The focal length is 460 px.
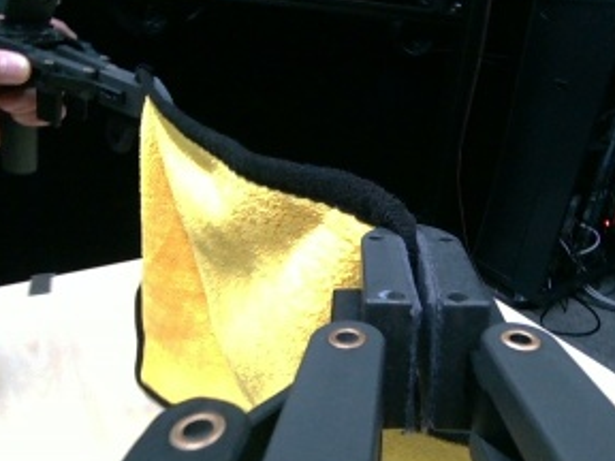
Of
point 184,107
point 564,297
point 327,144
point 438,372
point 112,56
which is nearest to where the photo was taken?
point 438,372

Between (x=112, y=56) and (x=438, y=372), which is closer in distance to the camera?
(x=438, y=372)

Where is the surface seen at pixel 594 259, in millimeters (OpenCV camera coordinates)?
(1239, 125, 1868)

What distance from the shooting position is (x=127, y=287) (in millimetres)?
611

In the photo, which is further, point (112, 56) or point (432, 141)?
point (432, 141)

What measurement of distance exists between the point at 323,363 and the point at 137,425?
16.35 inches

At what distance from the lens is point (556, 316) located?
1775 millimetres

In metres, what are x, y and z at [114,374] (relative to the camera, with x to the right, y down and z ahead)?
(-0.187, 0.141, 0.475)

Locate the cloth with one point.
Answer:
(229, 282)

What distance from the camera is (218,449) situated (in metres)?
0.05

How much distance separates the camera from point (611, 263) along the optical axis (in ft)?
6.25

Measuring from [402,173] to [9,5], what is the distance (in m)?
1.41

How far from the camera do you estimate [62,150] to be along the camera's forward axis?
107.8 cm

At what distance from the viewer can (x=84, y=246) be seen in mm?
1178

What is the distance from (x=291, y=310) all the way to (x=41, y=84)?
285mm

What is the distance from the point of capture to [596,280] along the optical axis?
1.89 metres

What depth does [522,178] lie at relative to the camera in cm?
161.2

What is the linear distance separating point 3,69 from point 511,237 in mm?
1686
